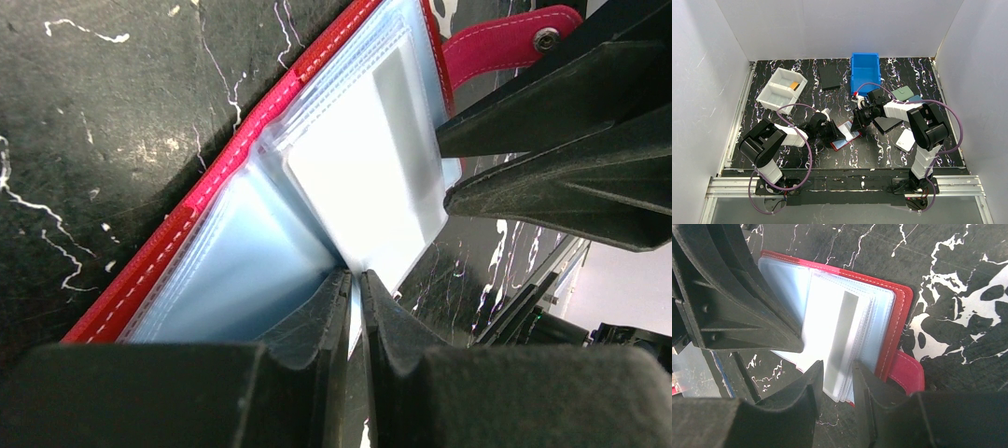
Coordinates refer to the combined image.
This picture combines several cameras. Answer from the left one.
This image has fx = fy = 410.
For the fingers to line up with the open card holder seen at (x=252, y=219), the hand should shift 3cm left.
